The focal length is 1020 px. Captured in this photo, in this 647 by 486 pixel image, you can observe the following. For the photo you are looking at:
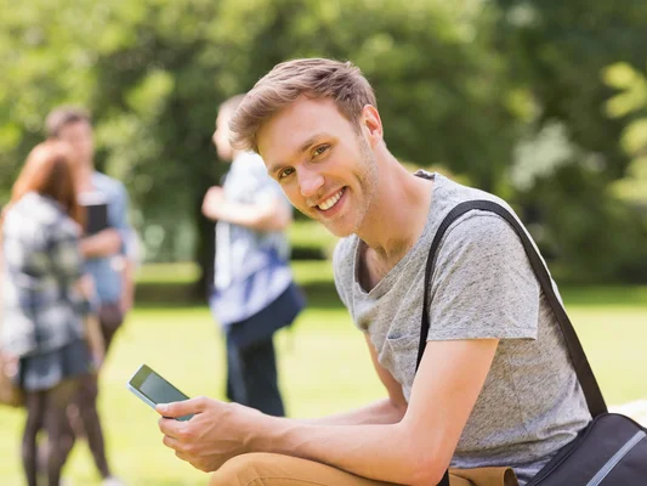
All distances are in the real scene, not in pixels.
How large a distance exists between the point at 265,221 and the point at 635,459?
3.48m

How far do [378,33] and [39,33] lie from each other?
787 cm

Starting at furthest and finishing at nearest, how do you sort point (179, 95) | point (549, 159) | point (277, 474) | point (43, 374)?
point (549, 159) → point (179, 95) → point (43, 374) → point (277, 474)

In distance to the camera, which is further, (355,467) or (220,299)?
(220,299)

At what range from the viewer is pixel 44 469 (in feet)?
19.3

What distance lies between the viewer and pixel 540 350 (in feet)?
8.02

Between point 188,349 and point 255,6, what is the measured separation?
1044cm

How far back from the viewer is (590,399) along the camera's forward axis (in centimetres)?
257

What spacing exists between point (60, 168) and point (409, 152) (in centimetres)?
1817

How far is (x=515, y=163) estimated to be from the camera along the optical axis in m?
29.3

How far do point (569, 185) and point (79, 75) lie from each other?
15602 millimetres

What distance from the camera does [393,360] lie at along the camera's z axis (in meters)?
2.60

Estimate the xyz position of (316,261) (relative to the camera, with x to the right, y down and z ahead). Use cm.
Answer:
(-28, 72, 3912)

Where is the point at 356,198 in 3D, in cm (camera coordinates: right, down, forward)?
(8, -11, 249)

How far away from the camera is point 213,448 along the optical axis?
239 centimetres

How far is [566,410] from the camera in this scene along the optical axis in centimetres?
252

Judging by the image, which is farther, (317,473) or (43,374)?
(43,374)

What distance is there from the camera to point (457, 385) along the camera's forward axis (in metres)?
2.24

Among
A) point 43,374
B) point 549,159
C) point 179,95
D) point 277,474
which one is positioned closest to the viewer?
point 277,474

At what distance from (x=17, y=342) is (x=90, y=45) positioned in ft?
58.2

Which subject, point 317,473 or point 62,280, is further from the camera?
point 62,280

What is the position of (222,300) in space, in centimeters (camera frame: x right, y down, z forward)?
(-57, 32, 575)

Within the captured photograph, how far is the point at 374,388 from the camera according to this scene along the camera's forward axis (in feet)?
34.2
